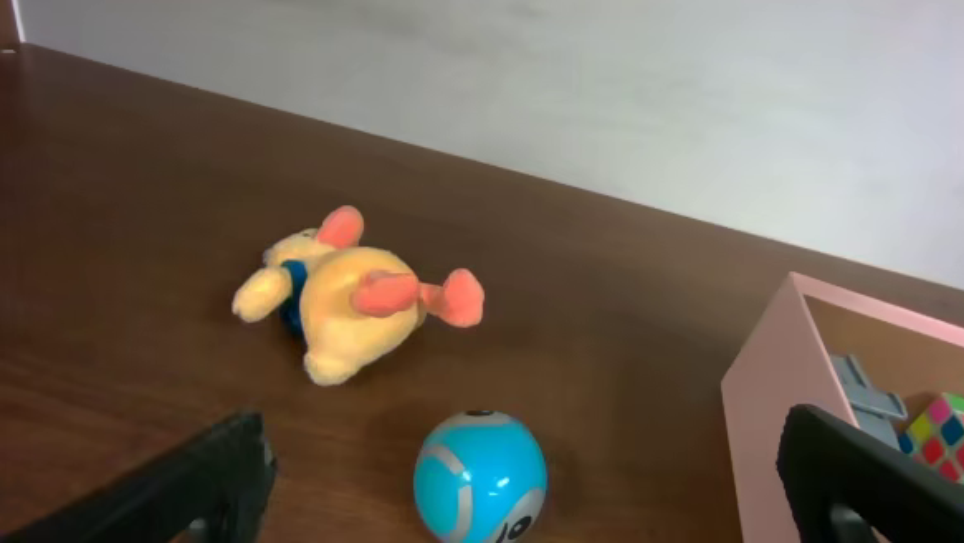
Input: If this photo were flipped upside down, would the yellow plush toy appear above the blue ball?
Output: No.
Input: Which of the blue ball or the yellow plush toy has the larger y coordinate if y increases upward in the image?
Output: The yellow plush toy.
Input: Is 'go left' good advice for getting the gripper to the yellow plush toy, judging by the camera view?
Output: Yes.
